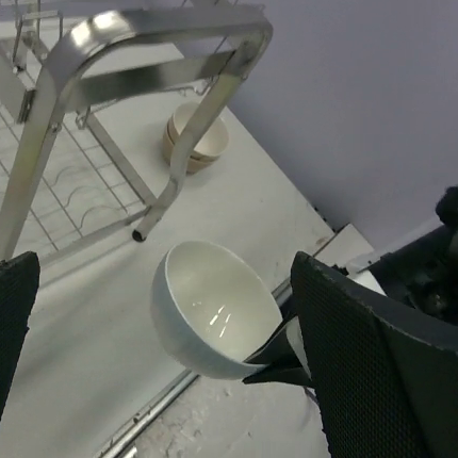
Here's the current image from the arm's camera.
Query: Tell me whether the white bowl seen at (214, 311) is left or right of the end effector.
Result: Right.
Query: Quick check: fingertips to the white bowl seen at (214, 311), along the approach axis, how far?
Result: 99 mm.
